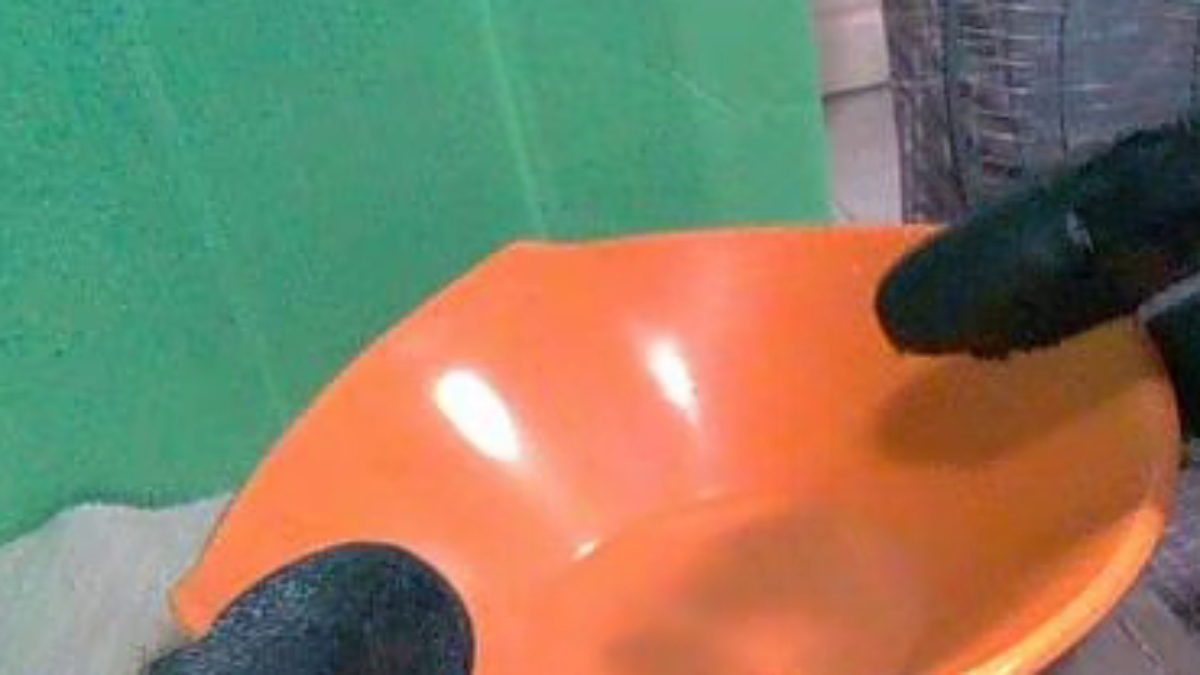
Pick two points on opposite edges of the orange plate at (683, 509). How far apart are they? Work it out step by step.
True span ≈ 18.1 cm
Opposite edges: (208, 543), (1175, 475)
Span in the image = √((1175 - 208)² + (543 - 475)²) = 969 px
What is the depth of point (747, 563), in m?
0.31
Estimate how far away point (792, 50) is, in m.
0.36
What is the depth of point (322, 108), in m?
0.34
